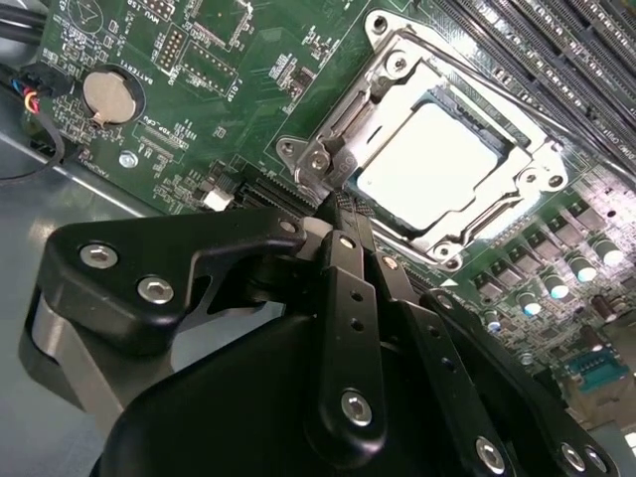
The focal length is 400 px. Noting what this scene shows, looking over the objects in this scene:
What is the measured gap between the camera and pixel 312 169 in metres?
0.16

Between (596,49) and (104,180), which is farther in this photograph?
(104,180)

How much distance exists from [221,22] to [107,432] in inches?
5.05

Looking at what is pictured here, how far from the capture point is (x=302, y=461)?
0.06m

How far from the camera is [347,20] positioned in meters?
0.13

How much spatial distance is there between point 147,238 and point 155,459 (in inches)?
1.74

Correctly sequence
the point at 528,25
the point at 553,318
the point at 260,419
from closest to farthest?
1. the point at 260,419
2. the point at 528,25
3. the point at 553,318

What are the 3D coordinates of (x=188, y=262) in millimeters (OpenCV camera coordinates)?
(-26, 5, 80)

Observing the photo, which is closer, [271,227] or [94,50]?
[271,227]

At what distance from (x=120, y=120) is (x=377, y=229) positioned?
0.372 feet

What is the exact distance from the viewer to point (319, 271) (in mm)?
106

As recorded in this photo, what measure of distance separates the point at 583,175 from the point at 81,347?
0.18 meters

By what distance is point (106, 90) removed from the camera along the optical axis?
0.15 metres

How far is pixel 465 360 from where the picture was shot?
103 mm

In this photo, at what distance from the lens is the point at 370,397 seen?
0.07 m

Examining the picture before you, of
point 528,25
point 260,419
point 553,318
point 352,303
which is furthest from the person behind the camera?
point 553,318

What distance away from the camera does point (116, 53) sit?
0.14 metres

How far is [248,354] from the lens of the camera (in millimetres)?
72

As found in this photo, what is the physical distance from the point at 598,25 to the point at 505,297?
0.12 meters

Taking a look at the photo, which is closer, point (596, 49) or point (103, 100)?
point (596, 49)

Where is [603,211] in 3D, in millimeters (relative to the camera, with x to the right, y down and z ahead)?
(122, -11, 165)

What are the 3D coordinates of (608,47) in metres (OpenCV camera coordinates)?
(0.096, -0.062, 0.128)

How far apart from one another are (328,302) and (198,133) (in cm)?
10.5
